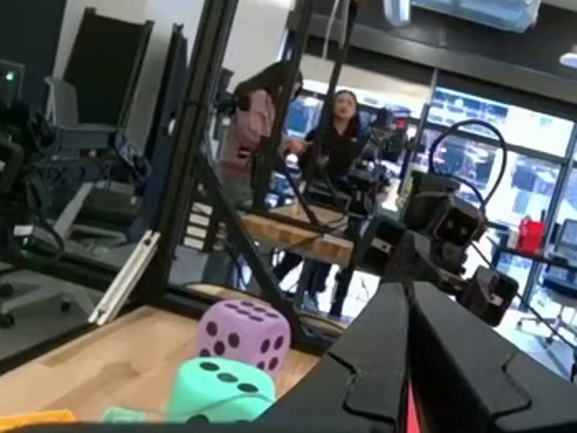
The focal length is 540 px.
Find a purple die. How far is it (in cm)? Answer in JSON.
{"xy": [245, 333], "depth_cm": 58.3}
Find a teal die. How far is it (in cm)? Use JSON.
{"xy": [224, 392], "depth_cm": 41.4}
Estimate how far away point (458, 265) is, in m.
0.615
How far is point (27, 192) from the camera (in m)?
0.775
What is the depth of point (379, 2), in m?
4.729
